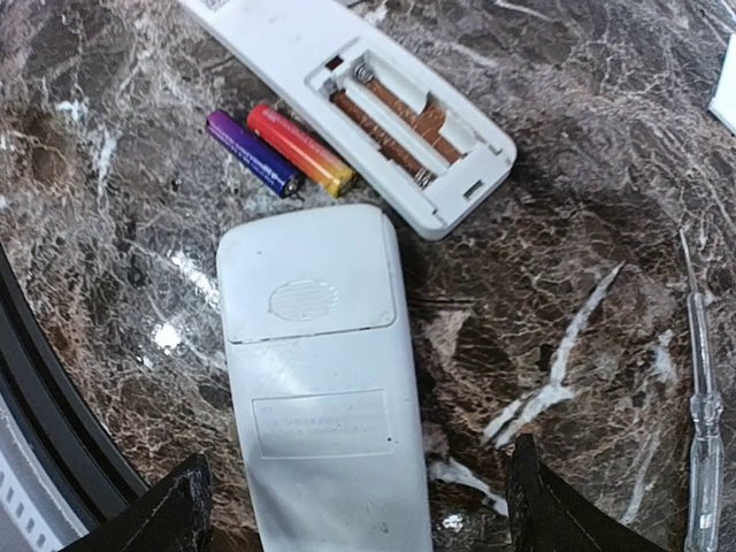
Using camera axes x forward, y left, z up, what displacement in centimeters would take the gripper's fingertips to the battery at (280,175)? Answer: (2.5, 2.4, 8.3)
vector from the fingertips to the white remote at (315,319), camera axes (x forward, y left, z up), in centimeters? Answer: (1.1, 1.1, 4.1)
